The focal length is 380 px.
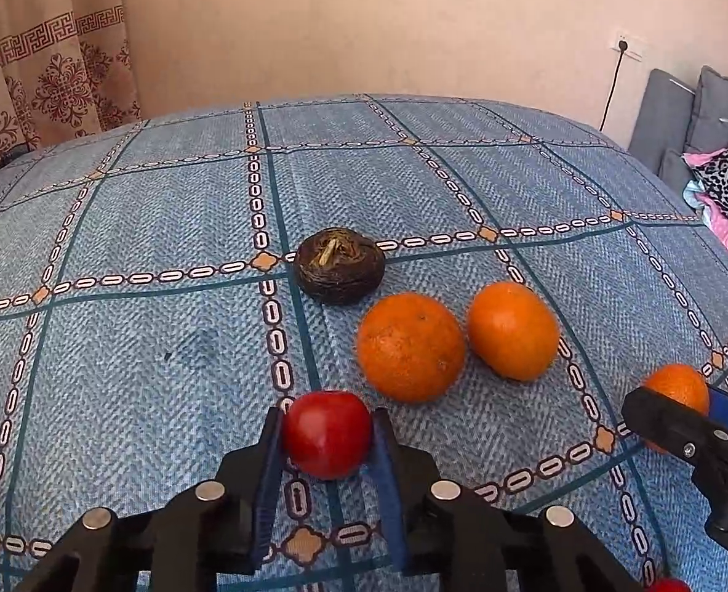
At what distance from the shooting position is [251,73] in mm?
833

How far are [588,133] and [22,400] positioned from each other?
559 mm

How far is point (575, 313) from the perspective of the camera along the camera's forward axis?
0.579 feet

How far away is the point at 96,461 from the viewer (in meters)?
0.10

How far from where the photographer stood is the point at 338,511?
0.347ft

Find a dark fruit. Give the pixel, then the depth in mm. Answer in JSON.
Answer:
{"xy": [340, 264], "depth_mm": 157}

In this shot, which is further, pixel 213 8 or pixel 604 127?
pixel 604 127

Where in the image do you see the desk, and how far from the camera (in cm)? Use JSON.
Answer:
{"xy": [144, 353], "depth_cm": 13.7}

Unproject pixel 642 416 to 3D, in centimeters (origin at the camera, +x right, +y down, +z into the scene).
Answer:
(11.3, 4.4, 11.6)

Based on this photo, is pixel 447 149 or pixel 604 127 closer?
pixel 447 149

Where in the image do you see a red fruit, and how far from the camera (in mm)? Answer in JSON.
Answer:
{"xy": [327, 433], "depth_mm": 104}

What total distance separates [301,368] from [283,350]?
0.01m

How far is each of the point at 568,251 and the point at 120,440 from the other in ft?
0.83

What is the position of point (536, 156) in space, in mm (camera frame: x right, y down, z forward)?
(157, -126, 300)

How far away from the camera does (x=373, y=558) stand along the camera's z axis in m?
0.10

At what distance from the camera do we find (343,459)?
10.5 cm

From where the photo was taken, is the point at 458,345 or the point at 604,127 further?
the point at 604,127

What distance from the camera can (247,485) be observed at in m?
0.08

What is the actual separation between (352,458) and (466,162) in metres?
0.24

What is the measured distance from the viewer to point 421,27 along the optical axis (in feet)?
2.70
